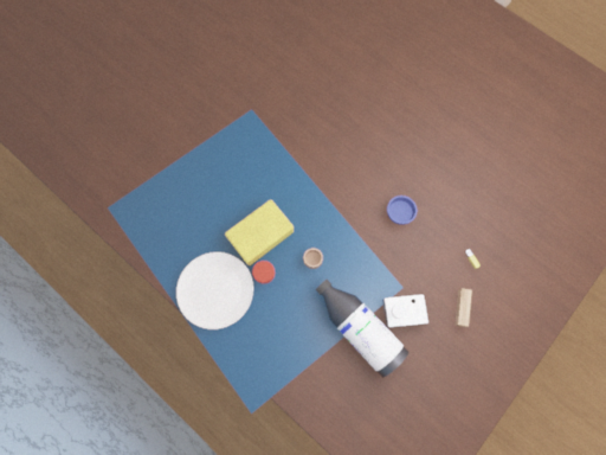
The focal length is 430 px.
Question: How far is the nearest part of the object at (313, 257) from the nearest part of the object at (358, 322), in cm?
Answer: around 3 cm

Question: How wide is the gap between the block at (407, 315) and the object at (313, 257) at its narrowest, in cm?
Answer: around 14 cm

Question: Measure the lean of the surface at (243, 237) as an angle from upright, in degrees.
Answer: around 90°

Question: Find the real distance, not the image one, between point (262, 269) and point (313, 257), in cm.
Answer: around 10 cm

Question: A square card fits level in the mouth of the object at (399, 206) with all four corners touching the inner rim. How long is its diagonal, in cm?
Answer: around 5 cm

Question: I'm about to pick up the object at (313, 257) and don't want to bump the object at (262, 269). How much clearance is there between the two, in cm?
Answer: around 6 cm

